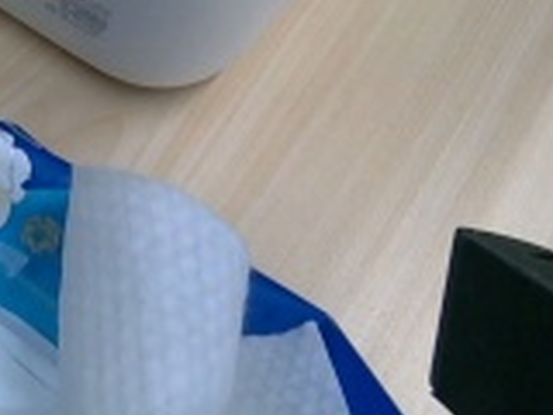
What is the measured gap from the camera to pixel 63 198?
15.5 centimetres

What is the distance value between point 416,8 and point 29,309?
0.19 m

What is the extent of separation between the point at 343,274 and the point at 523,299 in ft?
0.44

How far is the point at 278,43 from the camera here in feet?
0.84

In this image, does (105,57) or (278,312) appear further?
(105,57)

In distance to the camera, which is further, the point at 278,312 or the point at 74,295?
the point at 278,312

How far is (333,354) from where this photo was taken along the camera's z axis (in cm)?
16.7

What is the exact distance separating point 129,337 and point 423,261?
0.14 m

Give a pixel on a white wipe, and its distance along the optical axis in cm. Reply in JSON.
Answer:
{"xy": [146, 326], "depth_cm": 11.9}

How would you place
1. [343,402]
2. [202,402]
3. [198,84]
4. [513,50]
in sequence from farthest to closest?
[513,50] → [198,84] → [343,402] → [202,402]

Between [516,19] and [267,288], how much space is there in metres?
0.17

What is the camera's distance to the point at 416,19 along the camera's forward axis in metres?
0.28

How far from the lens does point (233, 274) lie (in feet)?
0.39

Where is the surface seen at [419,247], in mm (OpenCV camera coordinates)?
(41, 12, 238)

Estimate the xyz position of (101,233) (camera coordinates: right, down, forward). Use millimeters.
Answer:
(-30, 4, 125)

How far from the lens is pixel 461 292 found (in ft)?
0.34

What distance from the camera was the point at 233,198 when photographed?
22.6 cm

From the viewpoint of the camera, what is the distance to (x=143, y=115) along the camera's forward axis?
22.9 centimetres
